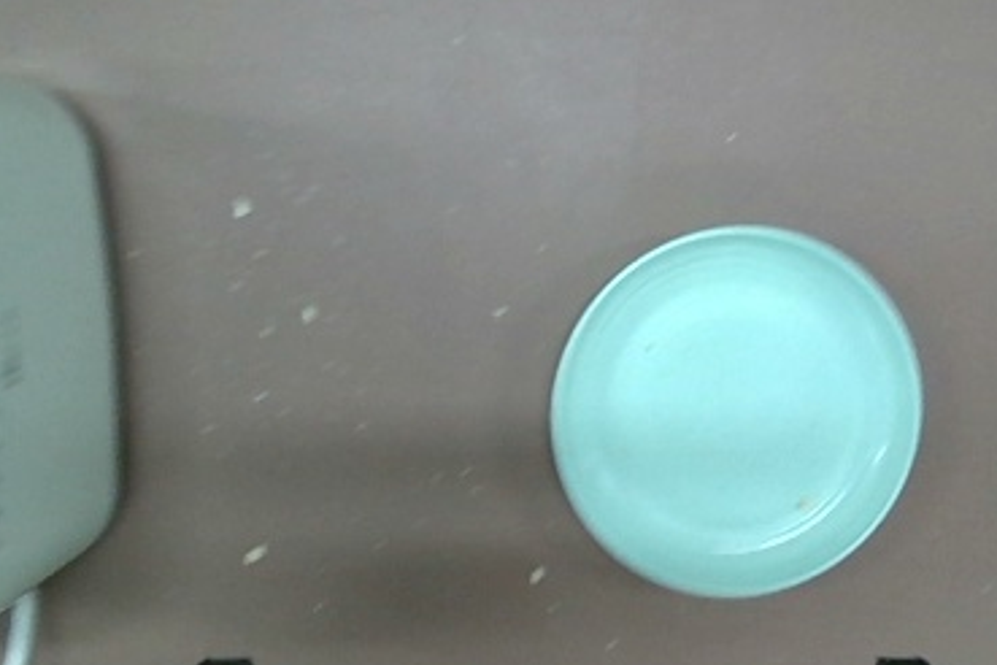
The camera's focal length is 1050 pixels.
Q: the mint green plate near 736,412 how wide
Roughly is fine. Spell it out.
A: twenty centimetres
